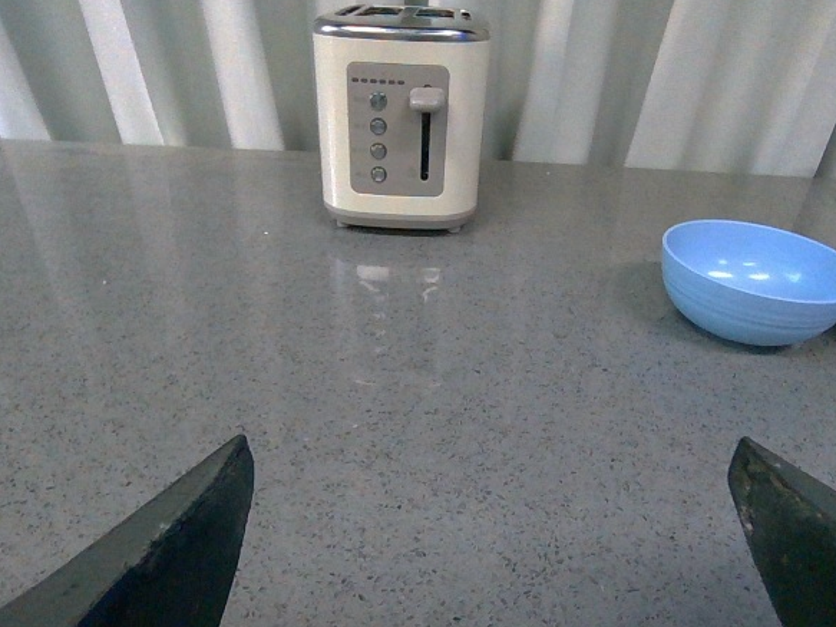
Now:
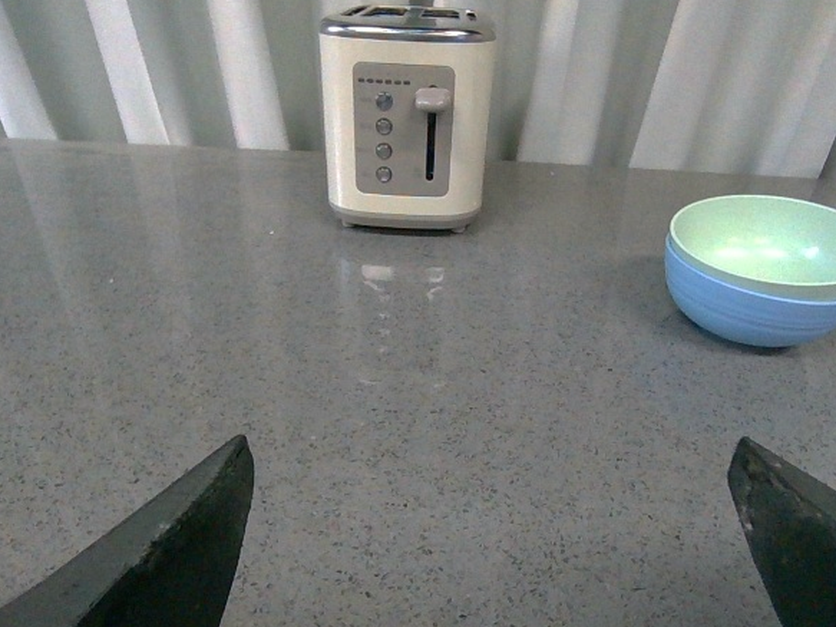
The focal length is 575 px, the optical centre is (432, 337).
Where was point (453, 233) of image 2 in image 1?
[449, 233]
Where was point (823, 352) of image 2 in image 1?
[818, 351]
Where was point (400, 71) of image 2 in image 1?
[395, 70]
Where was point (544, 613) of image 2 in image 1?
[538, 615]
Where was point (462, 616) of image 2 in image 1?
[456, 618]
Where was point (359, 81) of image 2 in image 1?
[353, 80]
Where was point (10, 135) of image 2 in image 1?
[4, 136]
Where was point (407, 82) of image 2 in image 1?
[402, 82]
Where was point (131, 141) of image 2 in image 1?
[125, 141]
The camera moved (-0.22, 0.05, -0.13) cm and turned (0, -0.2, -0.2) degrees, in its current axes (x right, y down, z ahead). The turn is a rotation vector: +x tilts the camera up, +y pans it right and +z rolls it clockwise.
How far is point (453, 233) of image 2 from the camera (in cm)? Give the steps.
Same point in image 1: (449, 233)
Lens distortion: small
With the camera's turn undone = (449, 233) rotated by (0, 0.2, 0.2) degrees = (451, 233)
Disparity in x = 451 - 453 = -2 px, too small to triangulate
Estimated depth: about 57.7 cm
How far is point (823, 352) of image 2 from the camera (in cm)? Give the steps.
Same point in image 1: (818, 351)
Lens distortion: small
With the camera's turn undone = (818, 351) rotated by (0, 0.2, 0.2) degrees = (821, 352)
Disparity in x = 821 - 823 = -2 px, too small to triangulate
Estimated depth: about 40.5 cm
